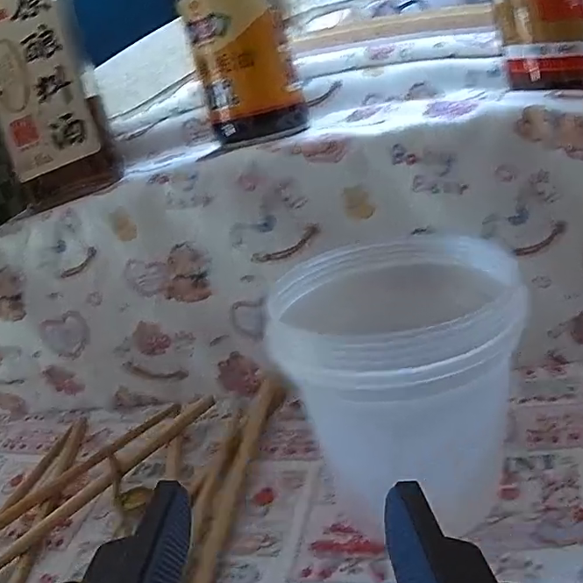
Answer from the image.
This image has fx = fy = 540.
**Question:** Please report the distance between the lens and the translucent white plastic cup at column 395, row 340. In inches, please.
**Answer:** 6.2 in

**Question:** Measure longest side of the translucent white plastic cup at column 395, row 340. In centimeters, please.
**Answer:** 12.4 cm

